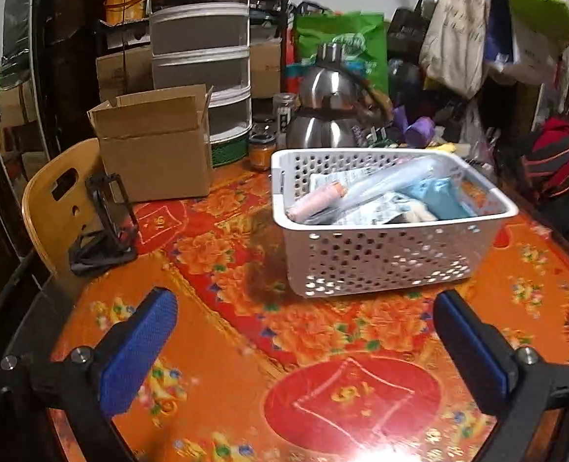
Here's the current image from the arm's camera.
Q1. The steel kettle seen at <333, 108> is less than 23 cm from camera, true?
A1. Nope

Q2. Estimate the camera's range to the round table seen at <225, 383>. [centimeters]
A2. Roughly 28.3 cm

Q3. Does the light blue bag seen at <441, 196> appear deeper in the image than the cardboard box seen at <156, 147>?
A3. Nope

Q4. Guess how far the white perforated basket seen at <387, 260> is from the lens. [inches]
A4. Roughly 12.6 in

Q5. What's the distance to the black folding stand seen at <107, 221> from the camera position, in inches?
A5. Roughly 14.8 in

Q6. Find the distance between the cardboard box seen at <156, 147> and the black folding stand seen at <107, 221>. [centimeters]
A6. Roughly 18.6 cm

